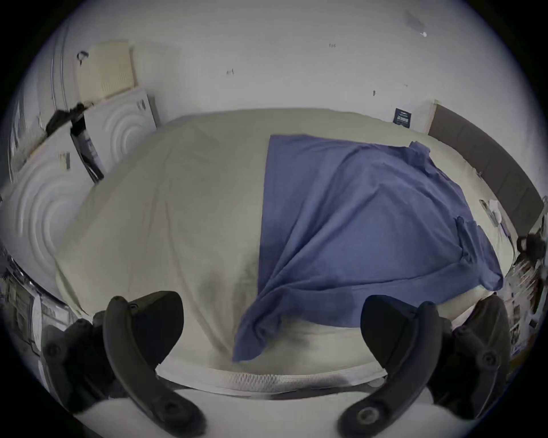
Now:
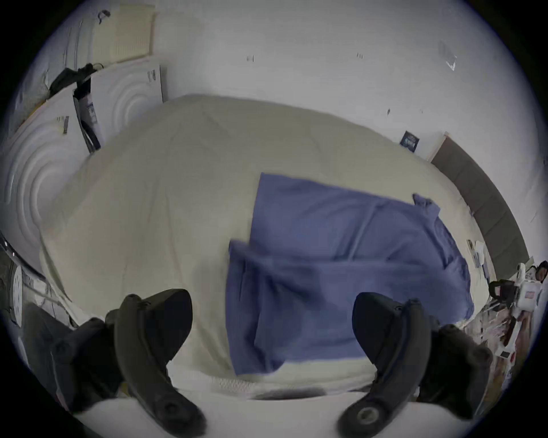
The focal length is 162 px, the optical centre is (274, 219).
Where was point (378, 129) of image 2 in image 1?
[367, 112]
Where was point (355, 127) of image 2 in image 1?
[343, 114]
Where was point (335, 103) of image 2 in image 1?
[319, 97]
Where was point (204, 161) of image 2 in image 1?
[197, 168]
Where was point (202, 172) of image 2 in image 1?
[195, 177]
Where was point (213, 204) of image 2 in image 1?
[206, 201]
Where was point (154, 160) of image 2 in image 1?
[152, 176]
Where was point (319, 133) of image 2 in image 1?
[305, 125]
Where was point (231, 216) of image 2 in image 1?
[223, 207]
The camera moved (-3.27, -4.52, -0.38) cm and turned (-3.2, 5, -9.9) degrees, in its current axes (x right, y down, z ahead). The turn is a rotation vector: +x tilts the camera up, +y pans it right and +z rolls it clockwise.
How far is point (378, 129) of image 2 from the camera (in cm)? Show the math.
In image 1: (367, 112)
Lens distortion: too large to triangulate
Estimated depth ≈ 90.0 cm
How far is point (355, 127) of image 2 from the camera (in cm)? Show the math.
In image 1: (343, 114)
Lens distortion: too large to triangulate
Estimated depth ≈ 78.6 cm
